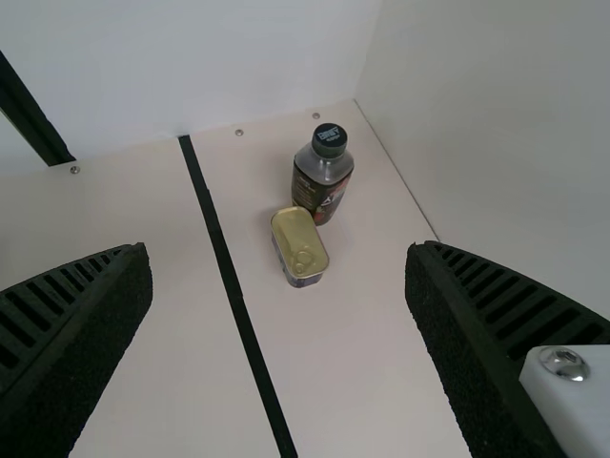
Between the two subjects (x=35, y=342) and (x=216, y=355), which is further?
(x=216, y=355)

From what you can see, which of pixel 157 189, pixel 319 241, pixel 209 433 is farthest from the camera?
pixel 157 189

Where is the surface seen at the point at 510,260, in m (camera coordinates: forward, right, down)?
(0.451, 0.248, 0.038)

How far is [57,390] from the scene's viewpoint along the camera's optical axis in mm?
69

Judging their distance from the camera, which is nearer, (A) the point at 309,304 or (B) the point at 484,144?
(B) the point at 484,144

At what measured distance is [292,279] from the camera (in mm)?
485

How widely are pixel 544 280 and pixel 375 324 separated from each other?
8.08 inches

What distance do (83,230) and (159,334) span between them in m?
0.191

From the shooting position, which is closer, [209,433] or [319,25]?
[209,433]

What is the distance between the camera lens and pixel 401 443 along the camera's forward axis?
1.415ft

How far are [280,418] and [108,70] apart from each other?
0.477 m

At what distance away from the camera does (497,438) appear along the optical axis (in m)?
0.063

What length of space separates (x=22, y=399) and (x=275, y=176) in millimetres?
546

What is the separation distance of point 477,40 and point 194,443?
0.541 metres

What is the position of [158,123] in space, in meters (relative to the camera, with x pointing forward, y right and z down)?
(0.574, -0.226, -0.161)

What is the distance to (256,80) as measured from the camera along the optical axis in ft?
1.888

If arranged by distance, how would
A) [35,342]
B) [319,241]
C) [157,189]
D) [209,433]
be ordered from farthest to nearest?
[157,189]
[319,241]
[209,433]
[35,342]

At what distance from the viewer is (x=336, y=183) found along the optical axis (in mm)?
459

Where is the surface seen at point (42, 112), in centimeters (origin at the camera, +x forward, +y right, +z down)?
(48.4, -34.4, -15.2)

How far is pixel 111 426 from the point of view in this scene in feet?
1.346

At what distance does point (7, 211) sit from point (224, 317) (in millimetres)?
346

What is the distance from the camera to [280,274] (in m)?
0.517

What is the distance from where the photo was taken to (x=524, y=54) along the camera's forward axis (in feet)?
1.182
